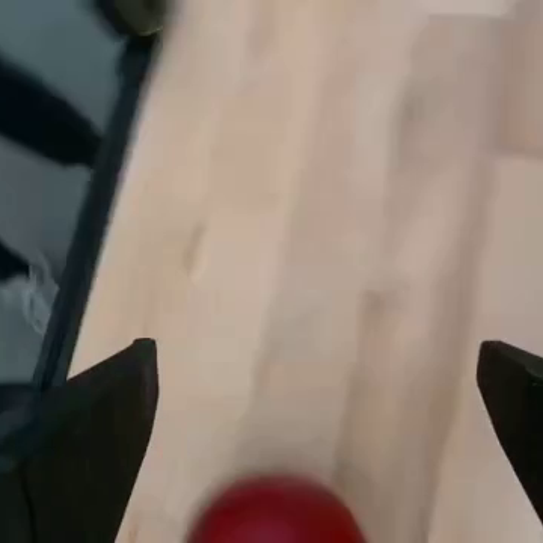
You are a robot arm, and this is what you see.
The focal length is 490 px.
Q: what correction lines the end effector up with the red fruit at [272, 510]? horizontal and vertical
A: 14 mm to the left, 116 mm down
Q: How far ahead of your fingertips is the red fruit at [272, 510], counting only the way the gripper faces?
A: 68 mm
